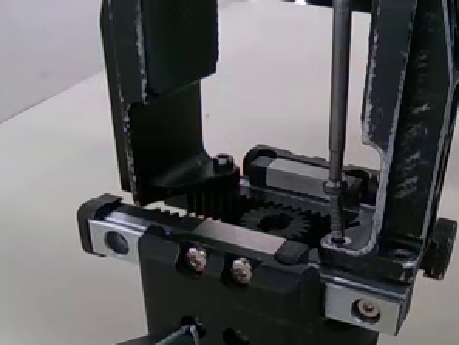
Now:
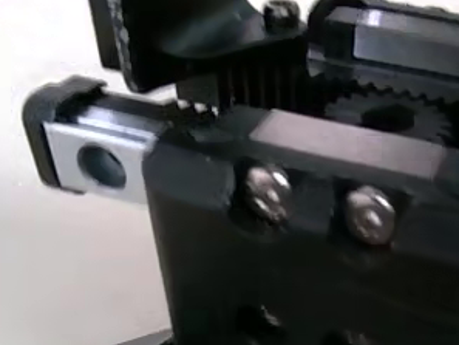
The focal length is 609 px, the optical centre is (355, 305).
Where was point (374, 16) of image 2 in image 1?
[279, 162]
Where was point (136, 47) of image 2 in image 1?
[140, 183]
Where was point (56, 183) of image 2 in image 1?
[91, 250]
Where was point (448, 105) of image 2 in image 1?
[312, 215]
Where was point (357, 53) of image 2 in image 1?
[267, 183]
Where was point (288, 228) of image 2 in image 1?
[203, 275]
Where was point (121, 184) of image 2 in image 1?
[125, 252]
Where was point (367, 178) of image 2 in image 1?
[241, 253]
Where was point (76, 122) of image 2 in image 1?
[105, 219]
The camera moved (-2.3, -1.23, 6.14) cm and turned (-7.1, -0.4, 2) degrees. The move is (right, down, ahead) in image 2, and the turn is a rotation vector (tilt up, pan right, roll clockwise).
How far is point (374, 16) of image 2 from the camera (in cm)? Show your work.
Match in image 1: (279, 162)
Lens distortion: small
With the camera's turn undone = (279, 162) rotated by (7.1, 0.4, -2) degrees = (274, 83)
Parallax in x = 274 - 374 = -100 px
Pixels from centre = 274 - 355 = -81 px
Depth = (focal length * move right - pixels from centre * move ahead) / parallax = (609 * (-2.3) - (-81) * 6.14) / (-100) = (-1400.7 - (-497.34)) / (-100) = -903.36 / (-100) = 9.0 cm
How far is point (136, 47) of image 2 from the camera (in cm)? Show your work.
Match in image 1: (140, 183)
Lens distortion: small
With the camera's turn undone = (140, 183) rotated by (7.1, 0.4, -2) degrees = (132, 110)
Parallax in y = 110 - 47 = 63 px
Pixels from centre = 110 - 305 = -195 px
Depth = (focal length * move down - pixels from centre * move ahead) / parallax = (609 * (-1.23) - (-195) * 6.14) / 63 = (-749.07 - (-1197.3)) / 63 = 448.23 / 63 = 7.1 cm
